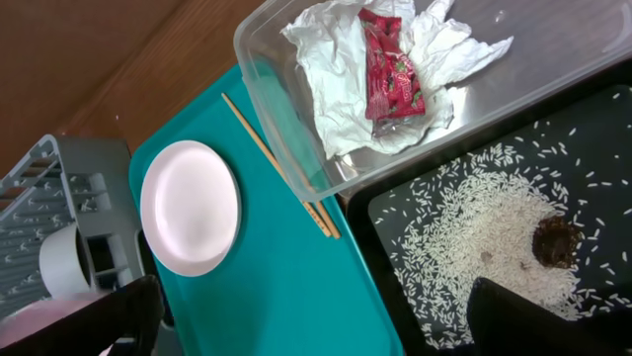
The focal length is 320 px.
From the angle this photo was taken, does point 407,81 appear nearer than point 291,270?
Yes

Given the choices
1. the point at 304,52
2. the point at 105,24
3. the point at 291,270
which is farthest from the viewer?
the point at 105,24

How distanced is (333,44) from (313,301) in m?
0.287

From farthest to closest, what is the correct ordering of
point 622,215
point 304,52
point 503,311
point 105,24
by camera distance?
point 105,24 → point 304,52 → point 622,215 → point 503,311

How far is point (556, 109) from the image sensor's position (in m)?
0.273

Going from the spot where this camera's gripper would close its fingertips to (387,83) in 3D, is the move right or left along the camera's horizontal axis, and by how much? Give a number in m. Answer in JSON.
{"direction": "right", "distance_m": 0.069}

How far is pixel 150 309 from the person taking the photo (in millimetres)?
90

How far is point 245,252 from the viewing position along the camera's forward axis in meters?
0.420

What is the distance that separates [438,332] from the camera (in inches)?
12.37

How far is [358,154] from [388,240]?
0.315ft

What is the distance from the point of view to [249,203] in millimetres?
417

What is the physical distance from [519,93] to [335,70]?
0.177 m

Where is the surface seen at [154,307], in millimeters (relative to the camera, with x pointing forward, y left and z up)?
(92, 46, -38)

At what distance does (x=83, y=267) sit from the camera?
0.401 m

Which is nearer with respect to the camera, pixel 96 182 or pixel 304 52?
pixel 304 52

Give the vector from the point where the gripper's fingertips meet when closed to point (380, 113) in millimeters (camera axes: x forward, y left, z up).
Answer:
(197, -62, 92)

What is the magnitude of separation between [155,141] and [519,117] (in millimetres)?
469

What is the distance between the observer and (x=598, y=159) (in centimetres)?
26.0

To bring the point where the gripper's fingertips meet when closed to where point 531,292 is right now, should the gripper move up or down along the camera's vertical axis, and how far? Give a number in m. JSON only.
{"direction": "down", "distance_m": 0.067}

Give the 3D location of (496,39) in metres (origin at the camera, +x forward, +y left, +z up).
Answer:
(0.294, -0.169, 0.127)

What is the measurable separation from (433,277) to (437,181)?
0.313 feet

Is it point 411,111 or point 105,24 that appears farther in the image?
point 105,24

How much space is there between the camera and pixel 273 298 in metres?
0.400

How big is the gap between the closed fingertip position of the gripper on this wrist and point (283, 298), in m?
0.321

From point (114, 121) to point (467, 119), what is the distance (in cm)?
55.0

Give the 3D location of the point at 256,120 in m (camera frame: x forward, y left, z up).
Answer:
(0.412, 0.073, 0.072)

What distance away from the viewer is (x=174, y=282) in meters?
0.475
